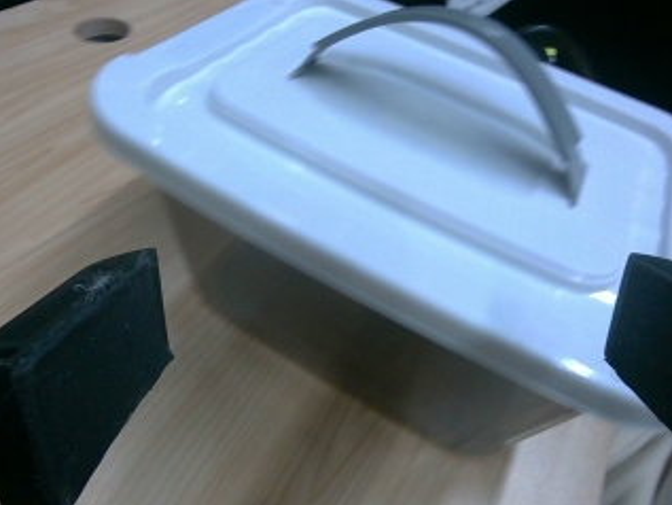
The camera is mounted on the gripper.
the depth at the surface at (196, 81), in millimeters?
194 millimeters from the camera.
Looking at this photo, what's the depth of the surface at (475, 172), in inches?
Somewhere near 7.0 inches.
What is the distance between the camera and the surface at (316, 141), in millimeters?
177 millimeters from the camera.
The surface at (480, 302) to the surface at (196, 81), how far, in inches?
Best guess: 5.7 inches.
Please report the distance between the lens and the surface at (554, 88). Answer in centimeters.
The camera is 16.4 centimeters from the surface at (554, 88).
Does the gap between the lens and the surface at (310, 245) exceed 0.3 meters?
nope
